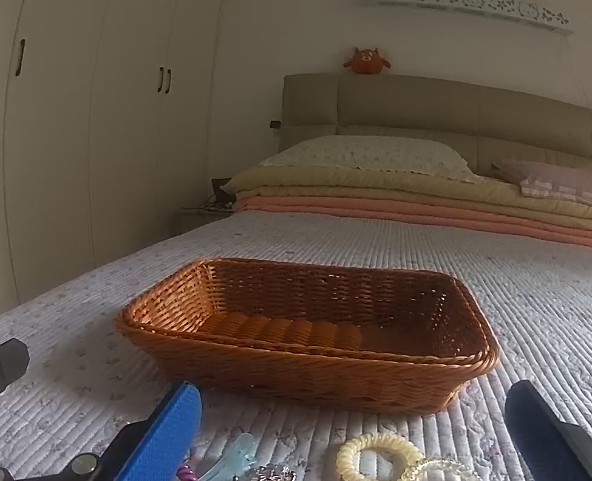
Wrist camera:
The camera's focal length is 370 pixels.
Question: Is the point at x=256, y=299 nearer the camera than the point at x=194, y=224, or is it the reverse?
(a) the point at x=256, y=299 (b) the point at x=194, y=224
Answer: (a) the point at x=256, y=299

Question: Distance between the point at x=488, y=280 and the point at x=450, y=98 please
(a) 245.0 in (b) 533.7 in (c) 112.5 in (d) 51.6 in
Answer: (d) 51.6 in

Question: How far off is the point at x=255, y=137 from the point at x=291, y=273?
(a) 70.4 in (b) 125.6 in (c) 399.6 in (d) 224.0 in
Answer: (a) 70.4 in

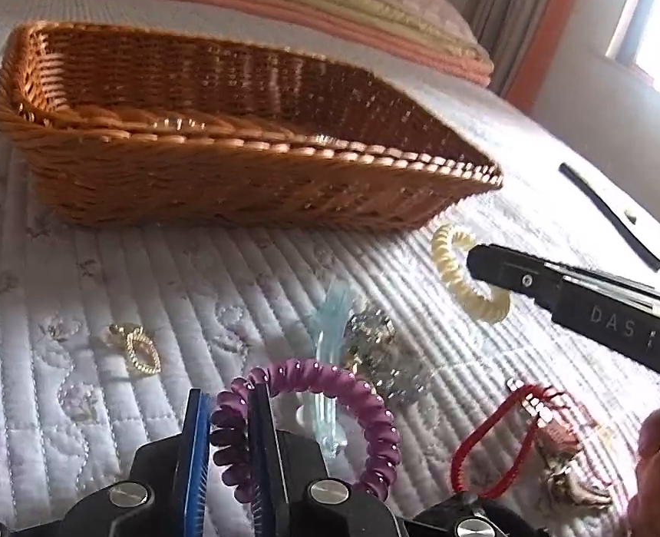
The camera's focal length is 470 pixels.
Question: Is the point at x=488, y=528 nearer the camera than the point at x=569, y=94, or is it the reverse?
(a) the point at x=488, y=528 (b) the point at x=569, y=94
Answer: (a) the point at x=488, y=528

Question: Distance between the point at x=261, y=28 and the point at x=24, y=195 please
(a) 31.9 in (b) 99.4 in (c) 56.3 in
Answer: (a) 31.9 in

Question: How far off is the point at x=102, y=6 from the point at x=184, y=112?
(a) 41.9 in (b) 21.6 in
Answer: (b) 21.6 in

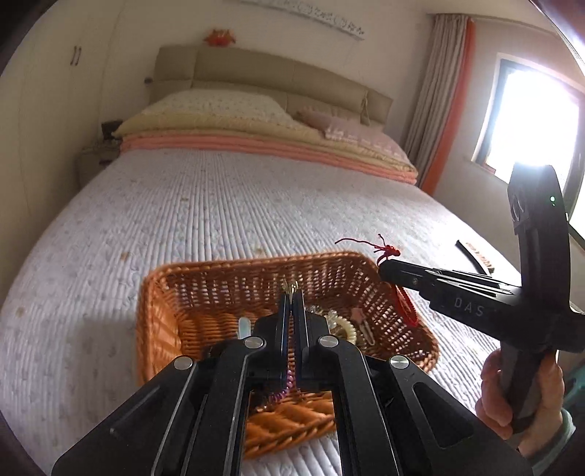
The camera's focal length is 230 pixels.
Question: Is the point at x=291, y=422 nearer the camera than the point at x=275, y=209, or is it the reverse?
(a) the point at x=291, y=422 (b) the point at x=275, y=209
Answer: (a) the point at x=291, y=422

Question: Distance between the point at x=380, y=371 and the point at x=275, y=209 please
(a) 9.1 in (b) 2.1 in (c) 18.7 in (d) 4.4 in
Answer: (c) 18.7 in

Question: How far off is the point at x=385, y=189 from the point at x=335, y=56?
(a) 26.5 in (b) 50.2 in
Answer: (b) 50.2 in

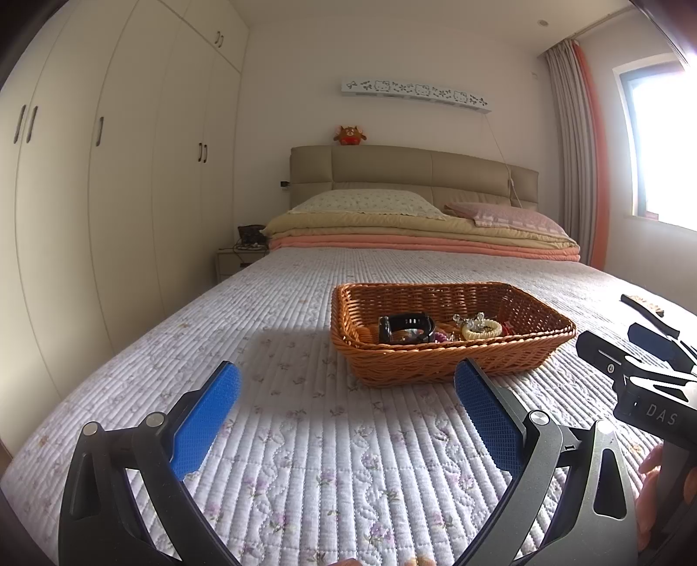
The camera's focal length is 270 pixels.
Question: Is the point at x=455, y=163 nearer the camera than the point at x=323, y=196, or is it the reverse?
(a) the point at x=455, y=163 (b) the point at x=323, y=196
Answer: (b) the point at x=323, y=196

Question: Distance between the point at x=323, y=196 and the point at x=275, y=77 please
(a) 53.3 in (b) 16.0 in (c) 29.2 in (d) 8.8 in
Answer: (a) 53.3 in

Question: How far off is the point at x=372, y=190 from the point at x=458, y=161?
(a) 83.0 in (b) 52.6 in (c) 33.3 in
Answer: (c) 33.3 in

